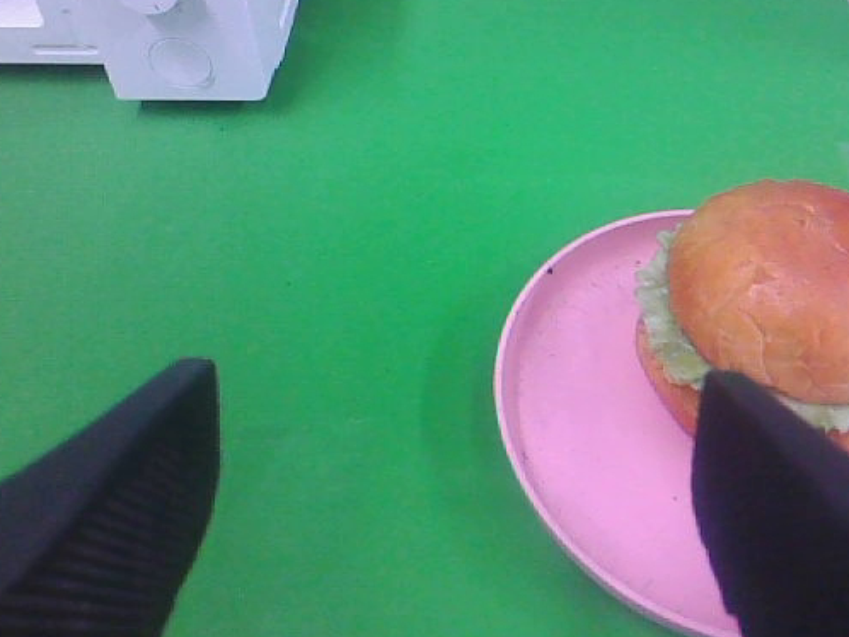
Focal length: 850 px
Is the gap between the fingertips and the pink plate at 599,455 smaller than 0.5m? yep
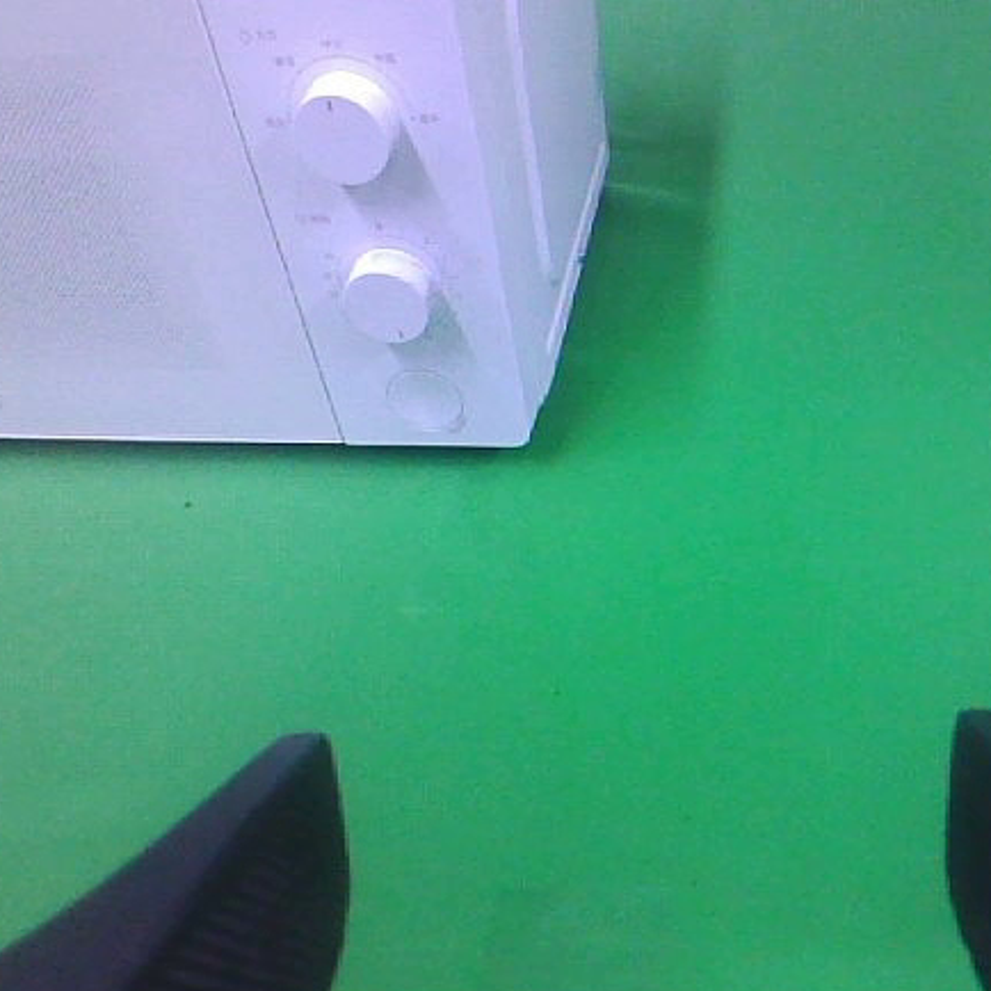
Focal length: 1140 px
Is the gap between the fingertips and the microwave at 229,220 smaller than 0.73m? yep
